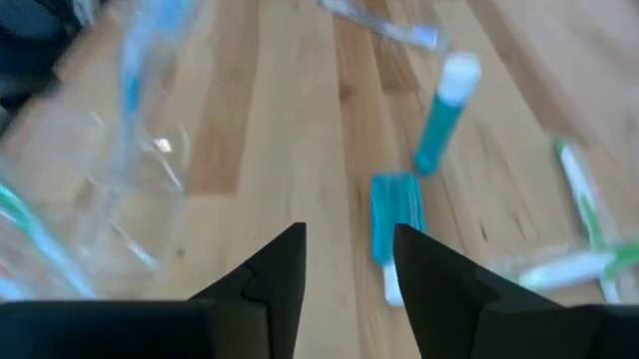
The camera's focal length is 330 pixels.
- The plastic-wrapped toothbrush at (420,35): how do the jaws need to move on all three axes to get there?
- Right by 0.106 m, up by 0.082 m, forward by 0.314 m.
